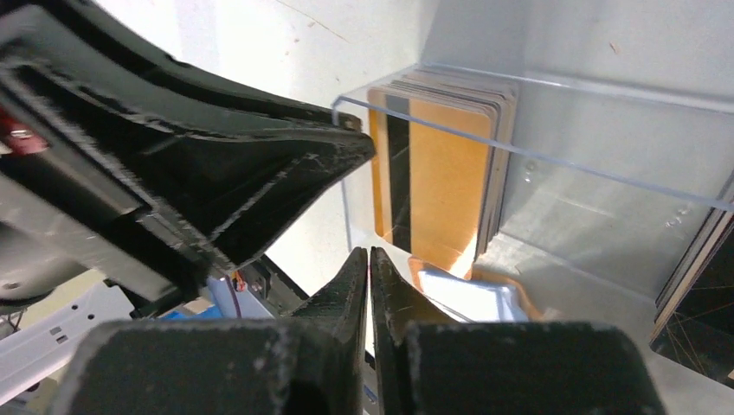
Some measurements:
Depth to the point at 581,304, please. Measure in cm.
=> 20.3cm.
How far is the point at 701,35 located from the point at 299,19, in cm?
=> 19.7cm.
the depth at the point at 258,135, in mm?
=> 126mm.
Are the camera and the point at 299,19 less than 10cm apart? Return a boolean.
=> False
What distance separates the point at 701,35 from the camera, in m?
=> 0.120m.
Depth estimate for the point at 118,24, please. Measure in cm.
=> 11.7cm.
